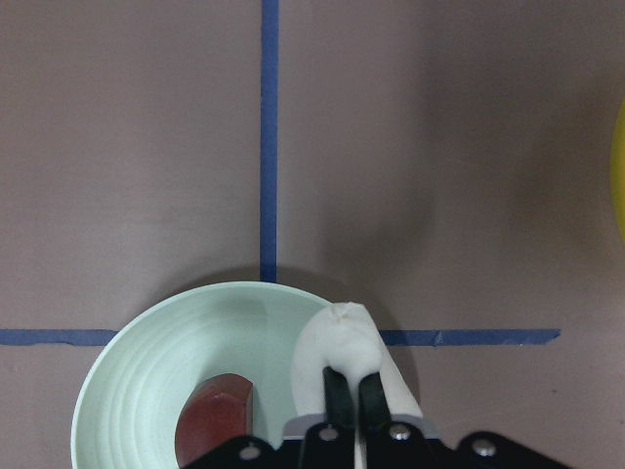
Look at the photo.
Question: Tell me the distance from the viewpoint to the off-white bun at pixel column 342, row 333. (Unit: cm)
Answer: 17.1 cm

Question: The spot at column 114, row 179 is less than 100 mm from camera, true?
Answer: No

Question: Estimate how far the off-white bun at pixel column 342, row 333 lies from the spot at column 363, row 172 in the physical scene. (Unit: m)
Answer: 0.128 m

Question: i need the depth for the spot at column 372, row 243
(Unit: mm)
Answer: 278 mm

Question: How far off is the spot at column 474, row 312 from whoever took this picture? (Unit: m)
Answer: 0.285 m

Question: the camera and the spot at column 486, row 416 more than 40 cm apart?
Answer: No

